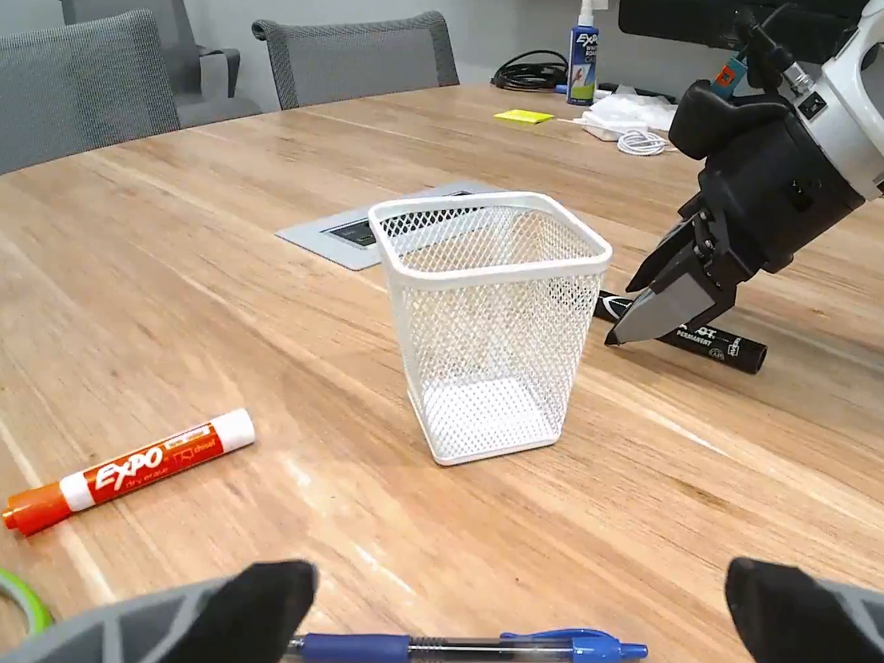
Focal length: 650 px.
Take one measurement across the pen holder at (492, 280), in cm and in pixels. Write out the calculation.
True size: about 13.5 cm
Edges: (480, 194), (538, 445)
Apparent size = sqrt((538 - 480)^2 + (445 - 194)^2) = 258 px
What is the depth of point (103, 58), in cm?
89.8
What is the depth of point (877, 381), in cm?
42.1
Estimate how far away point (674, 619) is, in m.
0.258
